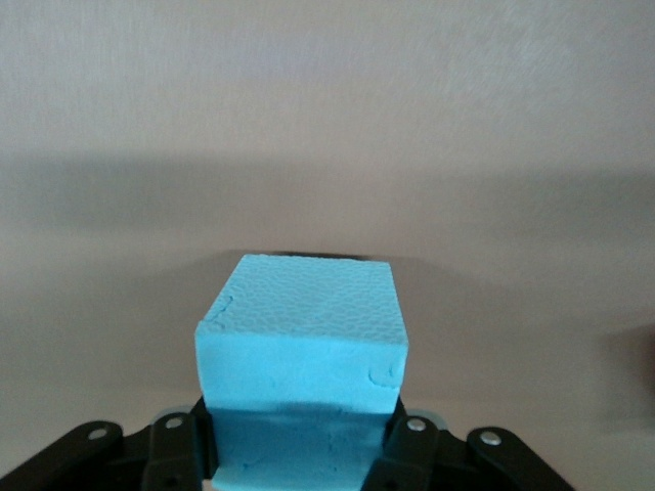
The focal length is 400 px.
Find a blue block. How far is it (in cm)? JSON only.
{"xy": [301, 338], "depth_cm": 10.6}
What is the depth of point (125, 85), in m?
0.157
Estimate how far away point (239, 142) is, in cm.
16.3
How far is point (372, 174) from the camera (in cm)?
16.6
